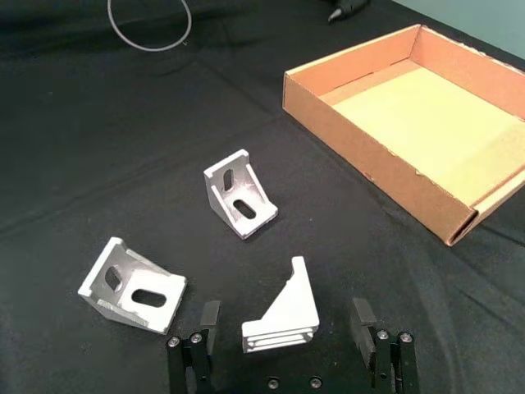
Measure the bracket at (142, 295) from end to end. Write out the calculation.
True size ≈ 5.5 cm
Opposite edges: (93, 266), (174, 315)
Apparent size = √((174 − 93)² + (315 − 266)²) = 95 px
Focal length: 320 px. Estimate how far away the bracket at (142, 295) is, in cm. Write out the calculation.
Distance = focal length × true size / apparent size = 320 × 5.5 / 95 = 18.5 cm
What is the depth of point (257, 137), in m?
0.30
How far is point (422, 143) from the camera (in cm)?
30.1
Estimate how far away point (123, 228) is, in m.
0.24
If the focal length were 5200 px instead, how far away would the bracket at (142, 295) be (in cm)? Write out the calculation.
Distance = focal length × true size / apparent size = 5200 × 5.5 / 95 = 301.1 cm
